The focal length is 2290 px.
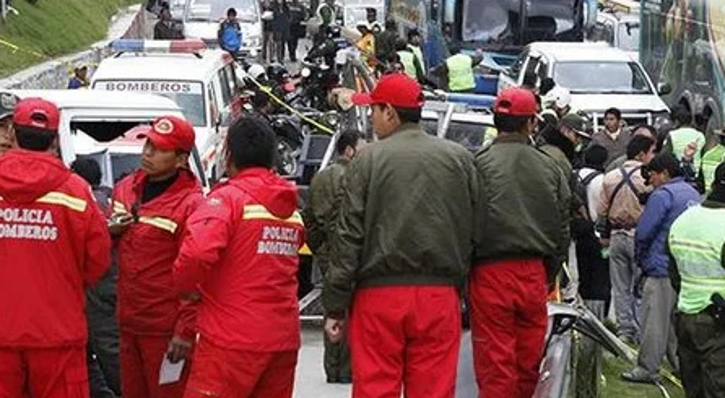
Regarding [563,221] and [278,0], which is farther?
[278,0]

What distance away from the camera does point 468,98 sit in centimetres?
2823

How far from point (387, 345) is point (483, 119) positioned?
14109 mm

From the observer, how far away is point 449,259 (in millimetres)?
8880

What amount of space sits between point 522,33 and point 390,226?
95.9ft

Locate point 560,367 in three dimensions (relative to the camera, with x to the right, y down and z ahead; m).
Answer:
(0.79, 0.67, 9.17)

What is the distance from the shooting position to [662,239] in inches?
587

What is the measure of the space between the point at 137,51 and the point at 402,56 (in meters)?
5.73

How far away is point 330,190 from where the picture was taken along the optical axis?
1353cm

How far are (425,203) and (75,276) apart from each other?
1.38 m

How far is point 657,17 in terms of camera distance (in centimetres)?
3500

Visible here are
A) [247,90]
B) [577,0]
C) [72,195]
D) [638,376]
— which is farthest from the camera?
[577,0]

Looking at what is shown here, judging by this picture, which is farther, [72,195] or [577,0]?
[577,0]

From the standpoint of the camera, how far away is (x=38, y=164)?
875 centimetres

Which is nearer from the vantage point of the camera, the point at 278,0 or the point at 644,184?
the point at 644,184

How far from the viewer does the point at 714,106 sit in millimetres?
29995

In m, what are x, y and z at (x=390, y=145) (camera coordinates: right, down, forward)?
(0.11, -0.21, 8.92)

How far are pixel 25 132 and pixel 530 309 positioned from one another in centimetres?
229

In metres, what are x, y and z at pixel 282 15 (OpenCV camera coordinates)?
(-1.72, -3.92, 48.80)

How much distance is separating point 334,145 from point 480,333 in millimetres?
8231

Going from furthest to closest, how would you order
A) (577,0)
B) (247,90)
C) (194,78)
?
(577,0) > (247,90) > (194,78)

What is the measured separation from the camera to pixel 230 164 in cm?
926

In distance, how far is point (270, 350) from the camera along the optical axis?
356 inches
